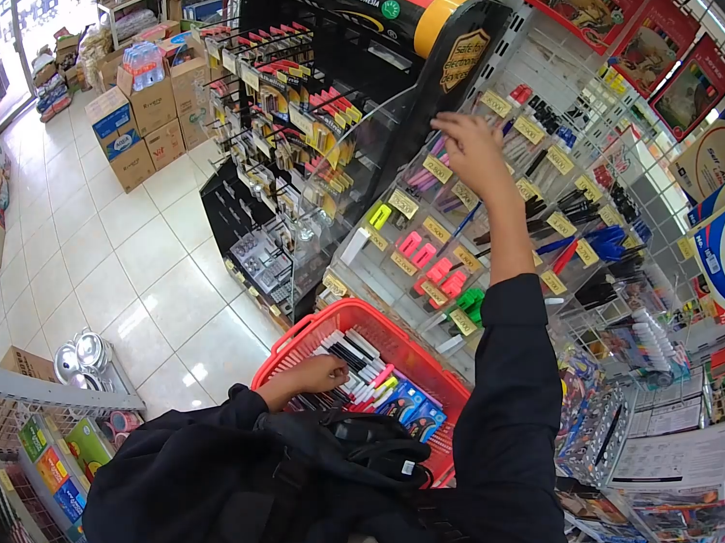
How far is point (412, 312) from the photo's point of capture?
24.13 inches

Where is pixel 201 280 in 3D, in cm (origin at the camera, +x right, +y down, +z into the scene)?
(-85.4, 5.1, 141.9)

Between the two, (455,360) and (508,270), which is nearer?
(508,270)

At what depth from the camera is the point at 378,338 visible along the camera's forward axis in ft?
2.171

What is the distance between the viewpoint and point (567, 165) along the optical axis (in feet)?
1.289

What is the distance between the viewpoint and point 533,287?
1.082ft

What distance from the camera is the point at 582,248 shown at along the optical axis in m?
0.409

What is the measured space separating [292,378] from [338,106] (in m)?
0.450

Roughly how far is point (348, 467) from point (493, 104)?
587 millimetres

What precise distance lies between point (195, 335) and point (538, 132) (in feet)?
5.084

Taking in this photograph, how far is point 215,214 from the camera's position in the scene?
103.2cm

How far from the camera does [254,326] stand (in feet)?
4.630

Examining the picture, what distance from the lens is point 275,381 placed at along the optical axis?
18.72 inches

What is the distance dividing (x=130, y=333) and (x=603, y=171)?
1.960 metres

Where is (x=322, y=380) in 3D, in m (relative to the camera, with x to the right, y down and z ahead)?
(-0.073, 0.201, 0.522)

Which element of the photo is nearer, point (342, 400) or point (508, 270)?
point (508, 270)

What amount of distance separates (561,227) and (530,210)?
0.205 ft

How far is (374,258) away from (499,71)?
0.451 metres

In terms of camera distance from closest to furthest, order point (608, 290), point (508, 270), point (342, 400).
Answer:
1. point (508, 270)
2. point (608, 290)
3. point (342, 400)

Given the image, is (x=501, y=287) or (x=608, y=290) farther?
(x=608, y=290)

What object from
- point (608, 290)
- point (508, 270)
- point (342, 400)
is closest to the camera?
point (508, 270)

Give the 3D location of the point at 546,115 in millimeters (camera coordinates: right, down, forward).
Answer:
(315, -267, 390)

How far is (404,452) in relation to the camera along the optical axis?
0.359m
